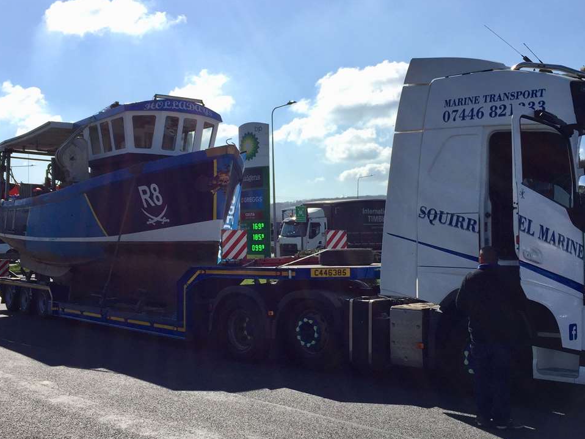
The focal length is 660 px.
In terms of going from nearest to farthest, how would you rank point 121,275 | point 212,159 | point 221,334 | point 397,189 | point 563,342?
point 563,342 → point 397,189 → point 221,334 → point 212,159 → point 121,275

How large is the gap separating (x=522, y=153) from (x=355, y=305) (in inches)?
111

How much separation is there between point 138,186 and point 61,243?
312cm

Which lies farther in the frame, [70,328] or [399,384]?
[70,328]

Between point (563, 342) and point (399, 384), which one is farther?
point (399, 384)

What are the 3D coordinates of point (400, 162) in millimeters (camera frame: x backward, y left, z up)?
(-7753, -1266, 673)

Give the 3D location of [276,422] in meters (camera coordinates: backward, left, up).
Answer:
(-6.23, 0.15, -1.93)

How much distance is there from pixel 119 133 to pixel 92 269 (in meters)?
3.09

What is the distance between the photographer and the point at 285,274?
8904 millimetres

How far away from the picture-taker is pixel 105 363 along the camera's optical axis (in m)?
9.53

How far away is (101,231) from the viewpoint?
1363 cm

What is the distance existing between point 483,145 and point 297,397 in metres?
3.43

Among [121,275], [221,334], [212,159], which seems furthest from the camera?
[121,275]

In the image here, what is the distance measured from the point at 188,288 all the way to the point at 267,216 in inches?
535

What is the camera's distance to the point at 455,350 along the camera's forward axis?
7358 mm

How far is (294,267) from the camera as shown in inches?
354

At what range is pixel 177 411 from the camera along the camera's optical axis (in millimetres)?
6666

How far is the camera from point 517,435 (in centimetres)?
587

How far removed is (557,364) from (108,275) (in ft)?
33.8

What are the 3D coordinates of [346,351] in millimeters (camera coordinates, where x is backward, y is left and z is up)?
(-8348, -686, -1677)

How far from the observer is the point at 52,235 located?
594 inches

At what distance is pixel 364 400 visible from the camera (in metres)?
7.16

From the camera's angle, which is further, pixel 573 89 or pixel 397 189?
pixel 397 189
